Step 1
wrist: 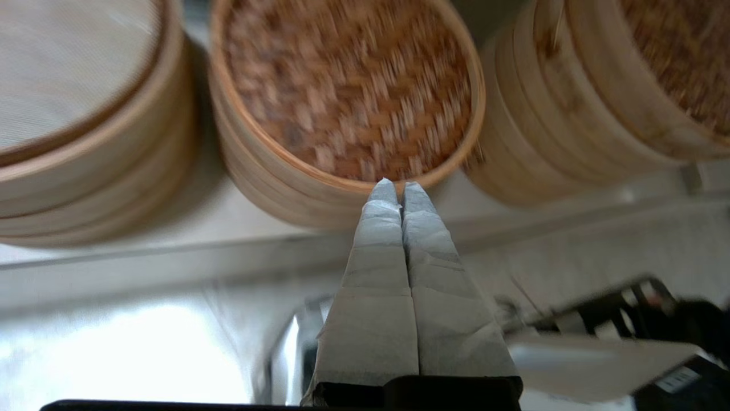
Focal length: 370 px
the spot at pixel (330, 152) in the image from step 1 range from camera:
33 centimeters
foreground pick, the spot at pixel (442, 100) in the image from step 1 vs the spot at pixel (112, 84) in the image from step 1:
The spot at pixel (112, 84) in the image from step 1
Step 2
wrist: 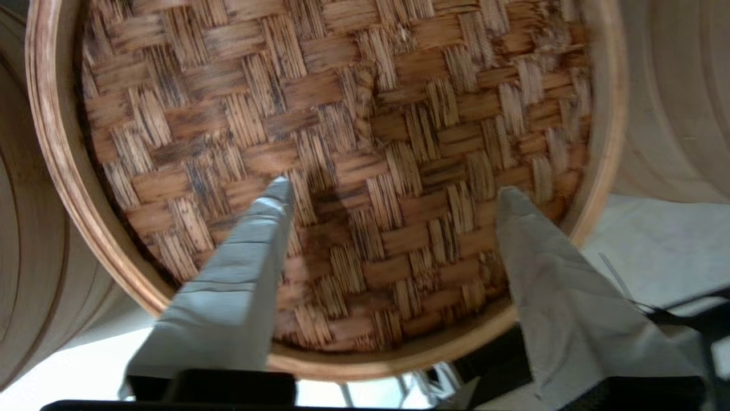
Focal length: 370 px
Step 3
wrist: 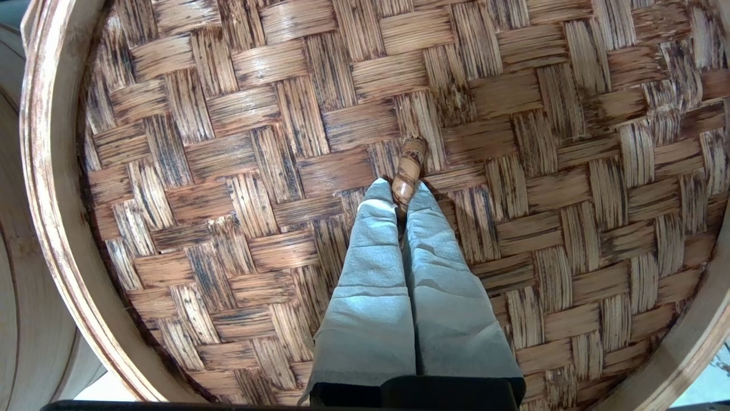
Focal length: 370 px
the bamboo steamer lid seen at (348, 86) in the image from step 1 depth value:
34 centimeters
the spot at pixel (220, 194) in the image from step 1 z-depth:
44 centimeters
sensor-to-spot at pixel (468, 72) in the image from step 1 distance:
39 centimeters
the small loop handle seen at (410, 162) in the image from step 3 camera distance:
13 centimeters
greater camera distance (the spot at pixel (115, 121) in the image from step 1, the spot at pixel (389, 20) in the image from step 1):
The spot at pixel (389, 20) in the image from step 1
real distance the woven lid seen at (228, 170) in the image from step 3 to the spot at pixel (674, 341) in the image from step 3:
19 centimeters
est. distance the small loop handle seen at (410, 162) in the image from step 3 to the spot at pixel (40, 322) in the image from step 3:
17 centimeters
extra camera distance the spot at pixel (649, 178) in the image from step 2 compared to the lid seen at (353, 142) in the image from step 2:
12 centimeters
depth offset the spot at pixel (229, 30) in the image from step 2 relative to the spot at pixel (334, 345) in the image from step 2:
-3 centimeters
